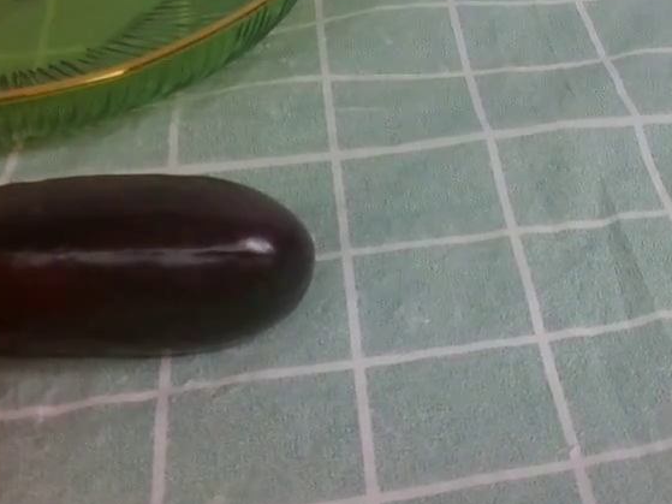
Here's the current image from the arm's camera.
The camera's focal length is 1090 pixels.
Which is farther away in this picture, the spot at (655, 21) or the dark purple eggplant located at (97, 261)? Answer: spot at (655, 21)
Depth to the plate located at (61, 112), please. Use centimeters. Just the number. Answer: 33.6
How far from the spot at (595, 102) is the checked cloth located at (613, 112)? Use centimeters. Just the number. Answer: 0.7
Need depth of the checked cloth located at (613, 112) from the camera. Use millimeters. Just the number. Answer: 348
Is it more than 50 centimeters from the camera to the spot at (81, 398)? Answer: no
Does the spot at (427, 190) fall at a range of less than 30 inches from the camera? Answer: yes
